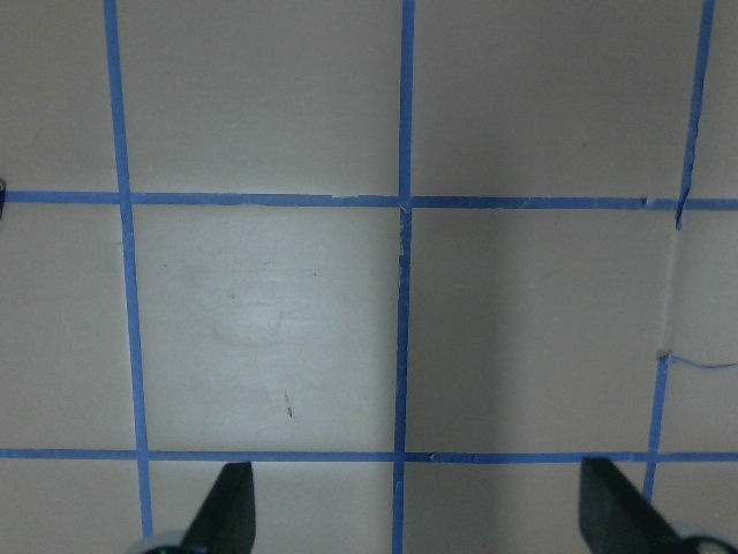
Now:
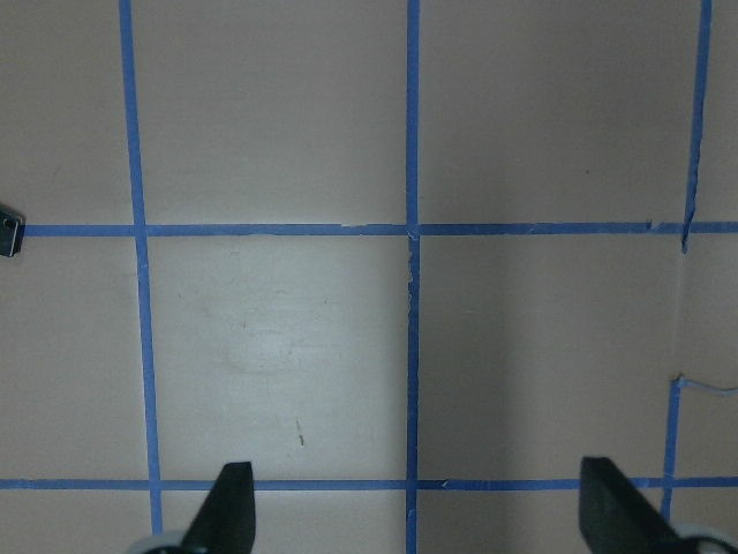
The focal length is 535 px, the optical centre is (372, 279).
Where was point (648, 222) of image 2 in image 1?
[643, 198]
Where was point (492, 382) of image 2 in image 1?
[482, 357]
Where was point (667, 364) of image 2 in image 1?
[656, 341]
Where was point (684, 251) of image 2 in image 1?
[678, 227]
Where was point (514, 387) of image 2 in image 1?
[504, 362]
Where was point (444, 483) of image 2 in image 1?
[432, 455]
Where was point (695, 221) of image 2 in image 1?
[690, 197]
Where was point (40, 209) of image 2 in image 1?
[22, 174]
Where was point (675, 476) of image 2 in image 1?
[659, 450]
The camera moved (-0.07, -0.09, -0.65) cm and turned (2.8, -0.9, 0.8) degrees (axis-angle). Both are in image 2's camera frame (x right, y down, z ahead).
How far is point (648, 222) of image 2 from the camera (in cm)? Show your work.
Match in image 1: (643, 198)
Lens distortion: small
With the camera's turn undone = (643, 198) rotated by (-2.8, 0.9, -0.8) degrees = (651, 220)
Parallax in x = 651 - 648 = 3 px, too small to triangulate
Depth ≈ 47.1 cm
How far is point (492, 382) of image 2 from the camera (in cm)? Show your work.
Match in image 1: (482, 357)
Lens distortion: small
With the camera's turn undone = (482, 357) rotated by (-2.8, 0.9, -0.8) degrees = (493, 383)
Parallax in x = 493 - 492 = 1 px, too small to triangulate
Depth ≈ 49.2 cm
